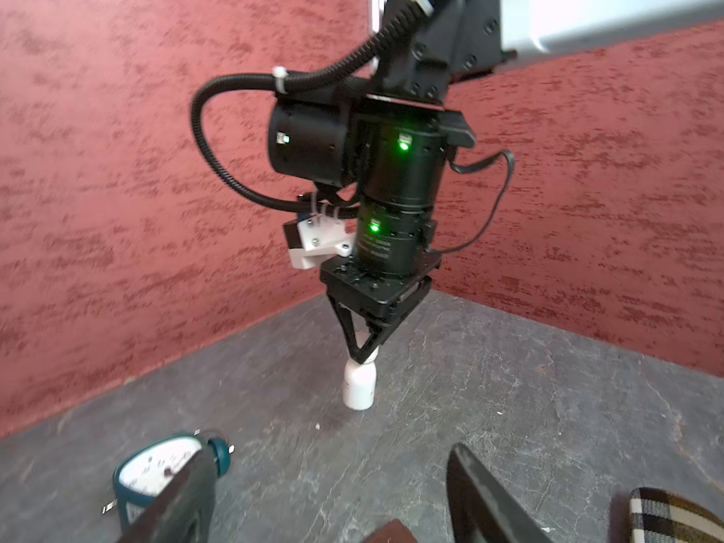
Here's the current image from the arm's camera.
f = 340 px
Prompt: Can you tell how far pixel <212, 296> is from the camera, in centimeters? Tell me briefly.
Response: The estimated depth of pixel <212, 296> from the camera is 60.8 centimeters.

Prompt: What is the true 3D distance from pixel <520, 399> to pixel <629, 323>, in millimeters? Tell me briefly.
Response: Pixel <520, 399> and pixel <629, 323> are 306 millimeters apart.

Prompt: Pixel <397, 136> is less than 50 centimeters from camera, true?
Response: Yes

